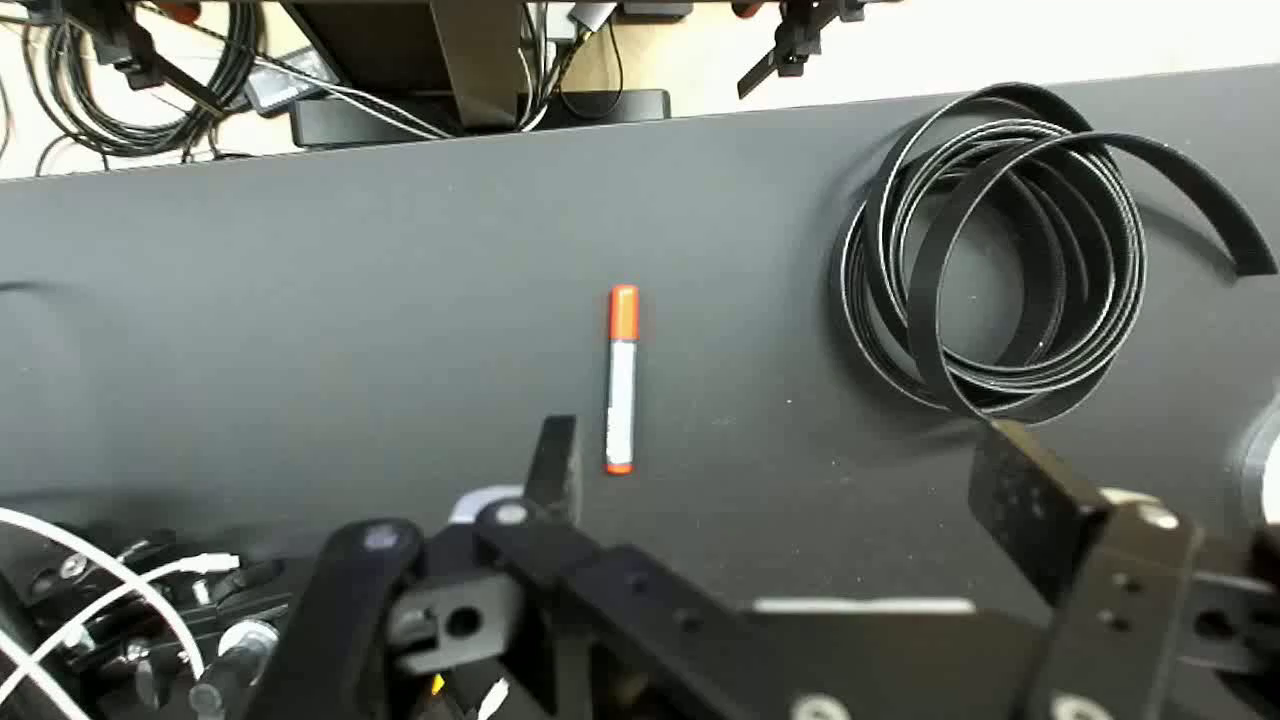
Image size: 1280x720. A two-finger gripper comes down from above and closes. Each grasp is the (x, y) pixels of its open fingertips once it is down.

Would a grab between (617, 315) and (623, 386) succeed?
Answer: No

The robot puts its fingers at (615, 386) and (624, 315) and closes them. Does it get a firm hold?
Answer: No

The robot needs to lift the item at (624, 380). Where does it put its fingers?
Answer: [[592, 379], [649, 377]]

